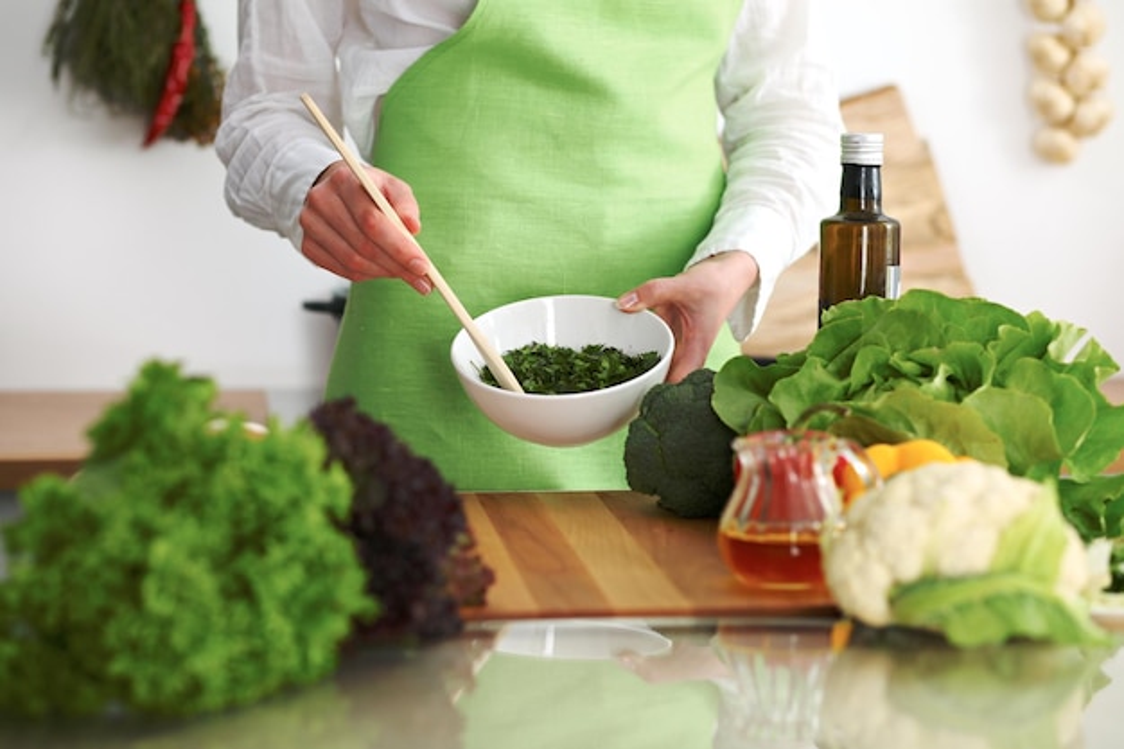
### Which one is more in the foreground, the yellow bell pepper at <893, 462> or the wooden chopstick?
yellow bell pepper

### Find the distance between the yellow bell pepper at <893, 462> and the dark olive oil bottle at <859, 230>. [feet] Just the number.
1

### Which is larger when measured along its greatest length, the wooden chopstick or the white bowl?
wooden chopstick

### I want to know how far the dark olive oil bottle at <859, 230> is from the camera. [feet] Just the number.
6

### How far away from the viewer does the glass bottle with orange liquid at <785, 507> sit (feet)? Just the number.
5

